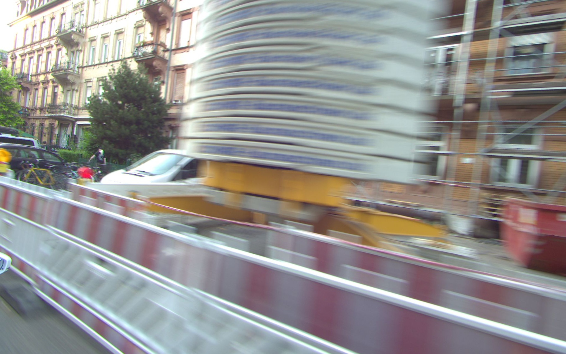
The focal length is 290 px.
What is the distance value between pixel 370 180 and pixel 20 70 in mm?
46569

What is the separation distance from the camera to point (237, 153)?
3.54 meters

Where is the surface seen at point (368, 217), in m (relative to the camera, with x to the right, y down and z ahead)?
(1.72, 0.65, 5.93)

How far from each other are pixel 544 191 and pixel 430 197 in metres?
3.32

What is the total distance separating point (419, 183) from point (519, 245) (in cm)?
544

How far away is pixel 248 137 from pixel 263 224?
2285mm

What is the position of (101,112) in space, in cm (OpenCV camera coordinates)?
(-1006, -382, 1599)

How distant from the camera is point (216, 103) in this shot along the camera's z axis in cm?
379

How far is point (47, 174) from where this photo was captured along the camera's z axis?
10099 mm

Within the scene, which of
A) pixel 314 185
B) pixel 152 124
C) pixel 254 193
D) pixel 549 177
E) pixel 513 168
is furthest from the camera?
pixel 152 124

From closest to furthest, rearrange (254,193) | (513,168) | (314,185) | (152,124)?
1. (314,185)
2. (254,193)
3. (513,168)
4. (152,124)

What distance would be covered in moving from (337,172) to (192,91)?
8.39 feet

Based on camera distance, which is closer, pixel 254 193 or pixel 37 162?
pixel 254 193

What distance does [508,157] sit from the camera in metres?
9.57

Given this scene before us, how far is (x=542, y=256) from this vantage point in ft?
20.3

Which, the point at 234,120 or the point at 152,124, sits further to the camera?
the point at 152,124

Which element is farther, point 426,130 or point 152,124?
point 152,124

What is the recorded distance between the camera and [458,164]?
10865 mm

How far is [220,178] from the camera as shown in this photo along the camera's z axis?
380 centimetres

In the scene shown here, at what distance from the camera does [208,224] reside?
7.77m

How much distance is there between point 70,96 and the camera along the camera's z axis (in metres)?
27.3

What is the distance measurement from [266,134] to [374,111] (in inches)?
49.3

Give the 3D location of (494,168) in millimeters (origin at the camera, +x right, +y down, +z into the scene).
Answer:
(7473, -548, 10362)
